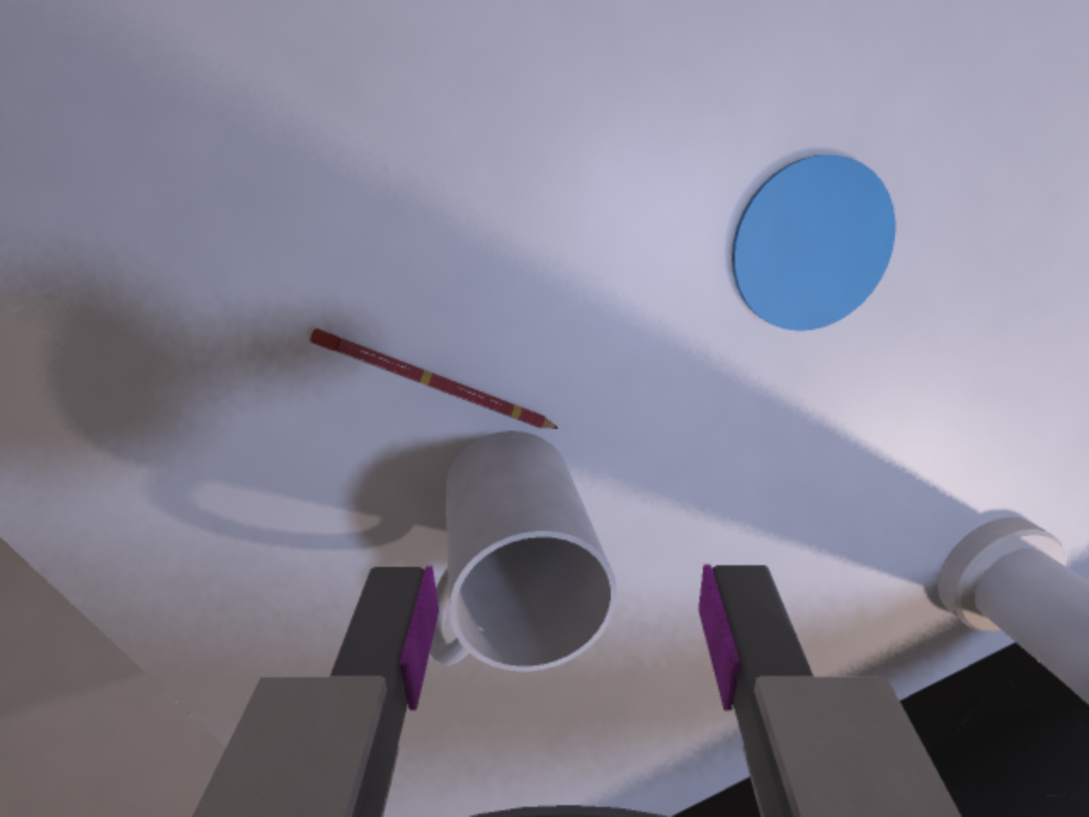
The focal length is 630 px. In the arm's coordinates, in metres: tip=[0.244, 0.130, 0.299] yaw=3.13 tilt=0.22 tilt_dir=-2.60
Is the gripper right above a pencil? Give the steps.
Pencil: at (427, 378)
Where the gripper would land: (491, 344)
Offset right in the picture ~ -0.037 m
Offset up in the picture ~ -0.014 m
Picture right, in the arm's axes = (cos(yaw), sin(yaw)) = (cos(3.13), sin(3.13)) = (-1.000, 0.012)
Picture up, in the arm's axes = (-sin(yaw), cos(yaw)) = (-0.012, -1.000)
Move = offset right * picture right + offset up * picture up = -0.037 * (-1.000, 0.012) + (-0.014) * (-0.012, -1.000) = (0.037, 0.014) m
Target = tip + move = (0.244, 0.130) + (0.037, 0.014) = (0.281, 0.144) m
Distance to move = sqrt(0.037**2 + 0.014**2) = 0.040 m
Lined up (within 0.02 m)? 0.040 >= 0.02, so no
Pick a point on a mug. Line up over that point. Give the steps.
Mug: at (521, 579)
Where the gripper would land: (491, 344)
Offset right in the picture ~ 0.006 m
Offset up in the picture ~ -0.128 m
Picture right, in the arm's axes = (cos(yaw), sin(yaw)) = (cos(3.13), sin(3.13)) = (-1.000, 0.012)
Picture up, in the arm's axes = (-sin(yaw), cos(yaw)) = (-0.012, -1.000)
Move = offset right * picture right + offset up * picture up = 0.006 * (-1.000, 0.012) + (-0.128) * (-0.012, -1.000) = (-0.004, 0.128) m
Target = tip + move = (0.244, 0.130) + (-0.004, 0.128) = (0.240, 0.258) m
Distance to move = sqrt((-0.004)**2 + 0.128**2) = 0.128 m
Lined up before moving (within 0.02 m)? 0.128 >= 0.02, so no
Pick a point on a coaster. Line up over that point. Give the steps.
Coaster: at (814, 242)
Where the gripper would land: (491, 344)
Offset right in the picture ~ 0.188 m
Offset up in the picture ~ 0.048 m
Picture right, in the arm's axes = (cos(yaw), sin(yaw)) = (cos(3.13), sin(3.13)) = (-1.000, 0.012)
Picture up, in the arm's axes = (-sin(yaw), cos(yaw)) = (-0.012, -1.000)
Move = offset right * picture right + offset up * picture up = 0.188 * (-1.000, 0.012) + 0.048 * (-0.012, -1.000) = (-0.189, -0.046) m
Target = tip + move = (0.244, 0.130) + (-0.189, -0.046) = (0.055, 0.084) m
Distance to move = sqrt((-0.189)**2 + (-0.046)**2) = 0.195 m
Lined up before moving (within 0.02 m)? 0.195 >= 0.02, so no
